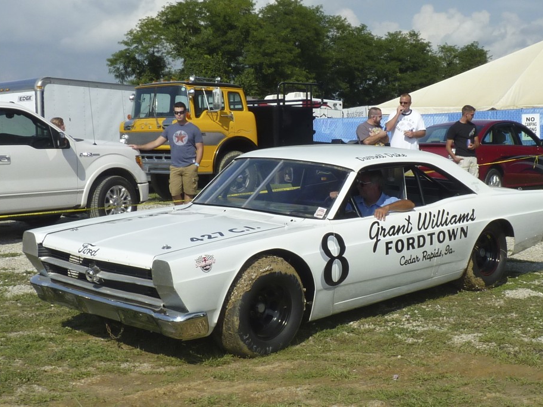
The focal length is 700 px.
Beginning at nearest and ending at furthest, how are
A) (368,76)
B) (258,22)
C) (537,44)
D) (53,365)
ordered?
(53,365) → (537,44) → (258,22) → (368,76)

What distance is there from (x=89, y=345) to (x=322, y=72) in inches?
2464

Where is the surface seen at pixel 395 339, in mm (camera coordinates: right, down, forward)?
(904, 990, 5099)

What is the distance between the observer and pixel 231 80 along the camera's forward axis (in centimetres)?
5581

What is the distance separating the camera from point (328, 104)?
35786 millimetres

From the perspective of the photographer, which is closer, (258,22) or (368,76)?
(258,22)

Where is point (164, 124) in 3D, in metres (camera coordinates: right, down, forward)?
(-2.09, -1.56, 13.71)

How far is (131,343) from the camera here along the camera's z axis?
16.6 feet

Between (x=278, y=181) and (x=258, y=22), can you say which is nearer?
(x=278, y=181)

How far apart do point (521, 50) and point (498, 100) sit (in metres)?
4.14

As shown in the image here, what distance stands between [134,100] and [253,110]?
2.68 metres

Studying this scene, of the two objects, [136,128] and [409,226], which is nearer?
[409,226]

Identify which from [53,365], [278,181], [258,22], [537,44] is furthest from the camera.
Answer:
[258,22]

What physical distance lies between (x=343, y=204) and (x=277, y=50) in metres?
52.8

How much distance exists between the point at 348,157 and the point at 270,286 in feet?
4.98

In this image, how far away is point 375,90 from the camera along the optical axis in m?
73.9

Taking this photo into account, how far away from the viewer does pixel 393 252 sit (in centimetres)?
546

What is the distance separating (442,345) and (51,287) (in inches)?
109

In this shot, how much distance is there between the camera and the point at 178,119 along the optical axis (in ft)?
31.7

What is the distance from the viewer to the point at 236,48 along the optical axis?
57026 mm

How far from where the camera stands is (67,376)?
4353 mm

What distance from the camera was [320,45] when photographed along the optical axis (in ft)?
216

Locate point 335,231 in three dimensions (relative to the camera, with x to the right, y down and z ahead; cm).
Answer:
(46, 20, 508)
